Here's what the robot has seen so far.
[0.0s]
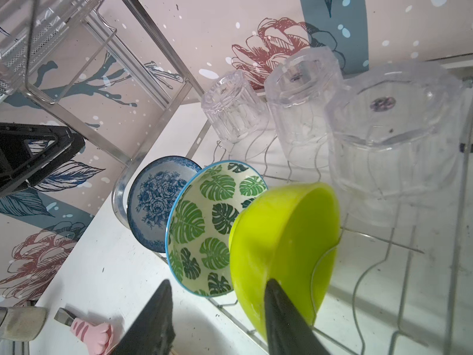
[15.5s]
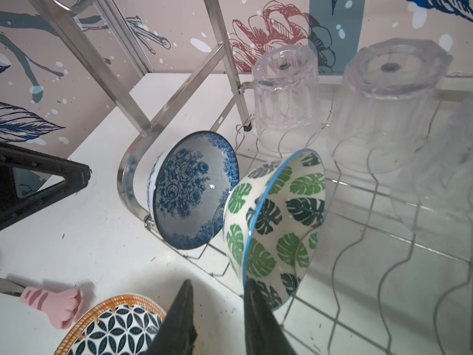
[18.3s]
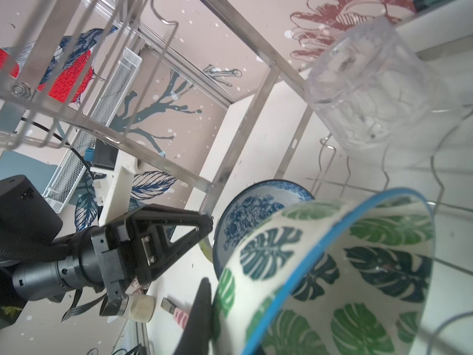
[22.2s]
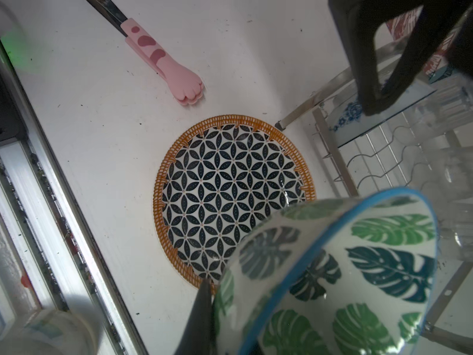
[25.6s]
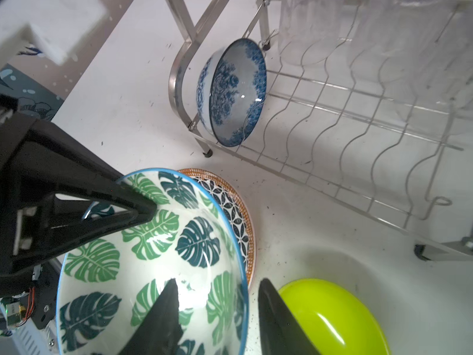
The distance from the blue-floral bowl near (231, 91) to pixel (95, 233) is 24.3 centimeters.
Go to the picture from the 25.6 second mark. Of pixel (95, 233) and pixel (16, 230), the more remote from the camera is pixel (95, 233).
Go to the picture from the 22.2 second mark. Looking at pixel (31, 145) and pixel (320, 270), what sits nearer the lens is pixel (320, 270).
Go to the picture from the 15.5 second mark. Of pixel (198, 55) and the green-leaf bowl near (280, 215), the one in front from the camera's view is the green-leaf bowl near (280, 215).
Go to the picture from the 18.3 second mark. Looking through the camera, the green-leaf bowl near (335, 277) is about 13.1 centimeters away.
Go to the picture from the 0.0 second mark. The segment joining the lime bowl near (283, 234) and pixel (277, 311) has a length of 4.8 centimeters.
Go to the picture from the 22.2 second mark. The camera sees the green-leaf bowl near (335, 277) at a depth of 13.1 centimeters.
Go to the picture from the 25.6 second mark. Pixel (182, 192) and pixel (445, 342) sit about 30.6 centimeters from each other.
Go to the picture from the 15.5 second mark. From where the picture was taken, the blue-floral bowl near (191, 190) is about 24.8 centimeters away.
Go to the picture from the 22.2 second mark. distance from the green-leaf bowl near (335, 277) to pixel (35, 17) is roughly 40.5 centimeters
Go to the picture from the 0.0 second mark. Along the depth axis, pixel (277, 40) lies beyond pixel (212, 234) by 16.4 centimeters.
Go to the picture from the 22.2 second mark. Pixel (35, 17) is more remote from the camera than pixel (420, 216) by 12.7 centimeters.
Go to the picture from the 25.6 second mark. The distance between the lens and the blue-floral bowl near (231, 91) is 29.2 centimeters.
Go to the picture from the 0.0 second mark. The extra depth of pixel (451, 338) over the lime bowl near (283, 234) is 5.0 centimeters.
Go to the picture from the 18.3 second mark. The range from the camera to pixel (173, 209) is 22.2 centimeters.
